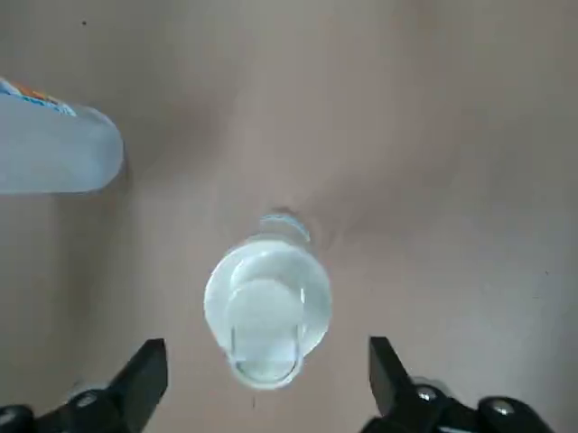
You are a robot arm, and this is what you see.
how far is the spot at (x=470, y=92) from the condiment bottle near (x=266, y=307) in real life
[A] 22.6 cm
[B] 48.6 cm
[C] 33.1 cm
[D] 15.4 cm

[C]

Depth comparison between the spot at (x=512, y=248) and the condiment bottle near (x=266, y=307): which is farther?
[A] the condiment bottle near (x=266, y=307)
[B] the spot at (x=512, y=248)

[B]

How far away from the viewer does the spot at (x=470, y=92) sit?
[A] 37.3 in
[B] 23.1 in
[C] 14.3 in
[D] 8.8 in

[C]

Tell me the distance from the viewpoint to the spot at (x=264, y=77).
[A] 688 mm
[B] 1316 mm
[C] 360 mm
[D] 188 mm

[C]

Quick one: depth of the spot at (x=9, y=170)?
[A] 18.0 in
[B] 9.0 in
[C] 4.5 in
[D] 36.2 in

[B]

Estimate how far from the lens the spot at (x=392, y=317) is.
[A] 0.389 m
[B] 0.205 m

[A]

